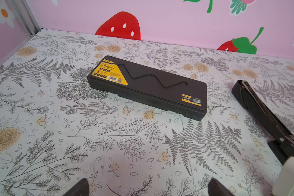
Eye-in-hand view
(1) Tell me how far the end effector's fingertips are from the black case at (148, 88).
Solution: The fingertips are 0.188 m from the black case at (148, 88).
